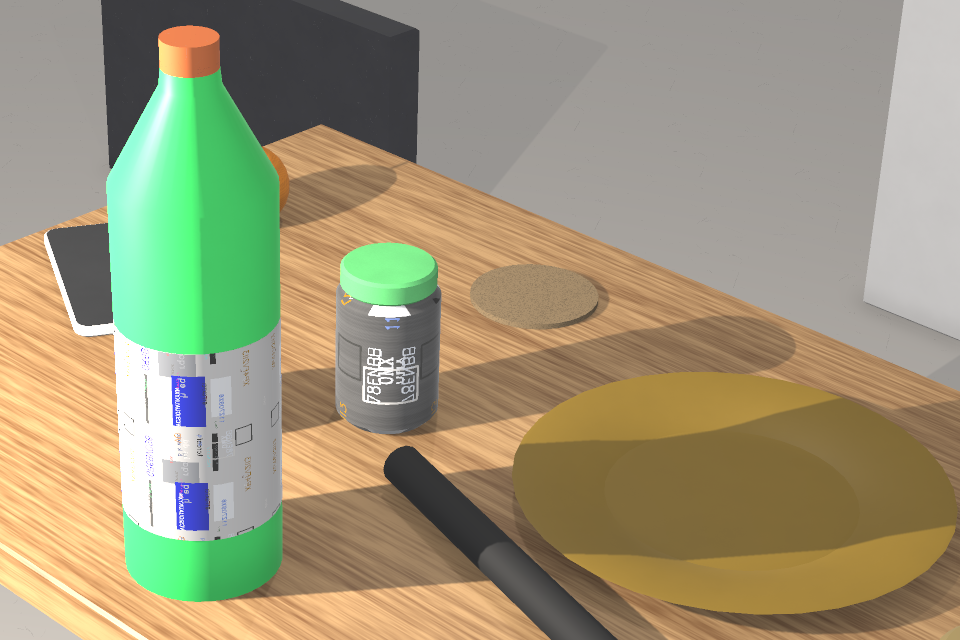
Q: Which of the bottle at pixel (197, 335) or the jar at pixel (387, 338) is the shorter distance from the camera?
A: the bottle
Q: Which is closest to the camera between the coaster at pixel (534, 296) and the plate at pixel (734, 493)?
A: the plate
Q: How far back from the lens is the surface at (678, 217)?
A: 11.4 feet
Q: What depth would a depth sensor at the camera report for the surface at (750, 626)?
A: 3.9 feet
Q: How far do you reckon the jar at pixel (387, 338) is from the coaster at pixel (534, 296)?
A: 0.7 feet
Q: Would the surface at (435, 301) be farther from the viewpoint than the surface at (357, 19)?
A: no
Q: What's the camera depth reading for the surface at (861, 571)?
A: 4.0 feet
